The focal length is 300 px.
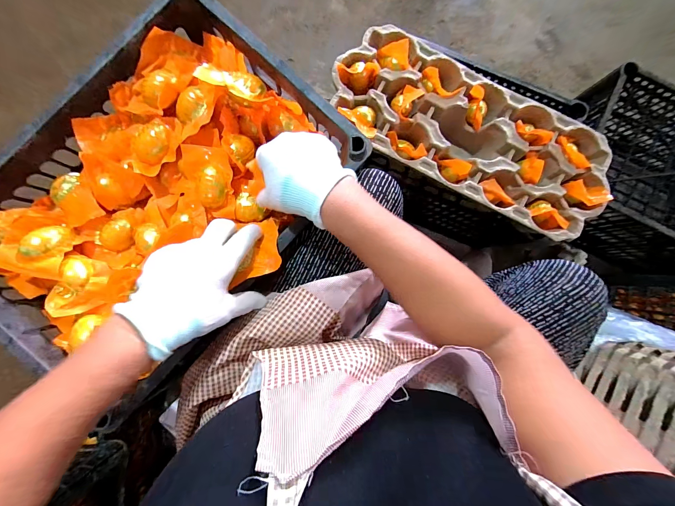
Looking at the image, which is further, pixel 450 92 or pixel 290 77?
pixel 450 92

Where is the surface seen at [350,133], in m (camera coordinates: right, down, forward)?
(0.015, -0.138, 0.341)

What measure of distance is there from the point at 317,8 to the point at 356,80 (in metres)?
0.526

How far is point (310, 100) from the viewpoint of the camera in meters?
0.351

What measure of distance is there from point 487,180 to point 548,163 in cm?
10.8

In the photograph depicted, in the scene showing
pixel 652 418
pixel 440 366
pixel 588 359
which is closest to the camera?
pixel 440 366

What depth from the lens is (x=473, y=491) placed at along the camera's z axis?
182 millimetres

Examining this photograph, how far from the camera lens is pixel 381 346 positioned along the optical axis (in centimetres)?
28.9

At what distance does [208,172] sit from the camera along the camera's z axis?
14.57 inches

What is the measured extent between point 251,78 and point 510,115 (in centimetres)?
45.4

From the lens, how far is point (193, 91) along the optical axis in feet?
1.239

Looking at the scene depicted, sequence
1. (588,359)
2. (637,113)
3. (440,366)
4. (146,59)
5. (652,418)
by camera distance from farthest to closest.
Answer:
1. (637,113)
2. (588,359)
3. (652,418)
4. (146,59)
5. (440,366)

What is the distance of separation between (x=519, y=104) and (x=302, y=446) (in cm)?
61.3

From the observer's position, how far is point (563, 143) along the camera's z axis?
0.519 meters

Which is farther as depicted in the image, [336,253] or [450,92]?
[450,92]

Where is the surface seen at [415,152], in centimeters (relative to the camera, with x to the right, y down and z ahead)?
(13.6, -17.5, 51.2)

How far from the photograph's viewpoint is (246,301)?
32.2 cm

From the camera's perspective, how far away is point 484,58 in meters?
0.899

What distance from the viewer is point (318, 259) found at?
354mm

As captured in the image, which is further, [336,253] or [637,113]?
[637,113]

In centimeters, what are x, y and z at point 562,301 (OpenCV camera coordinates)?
(26.8, 5.8, 35.2)

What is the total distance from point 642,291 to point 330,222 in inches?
35.98

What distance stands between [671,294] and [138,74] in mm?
1131
